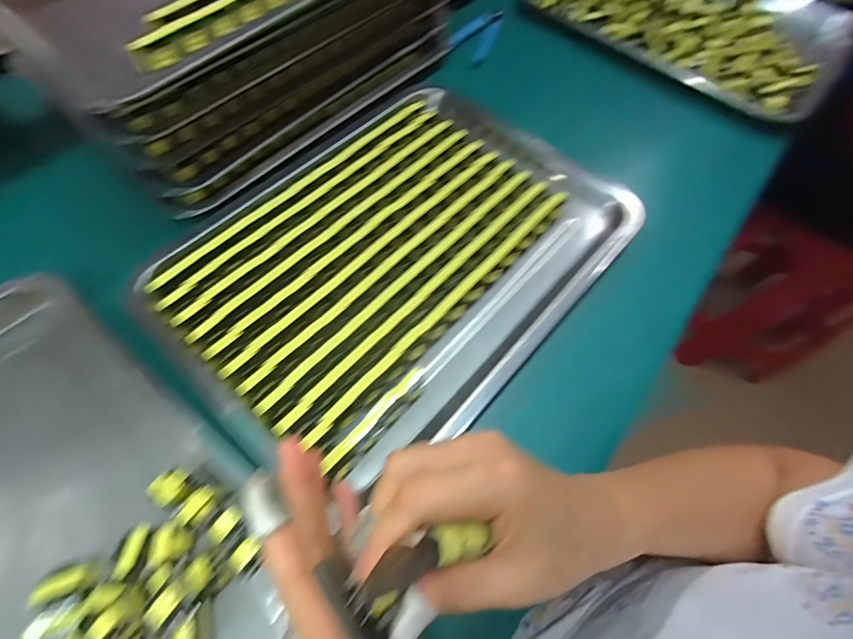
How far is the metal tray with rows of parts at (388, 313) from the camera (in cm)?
35.7
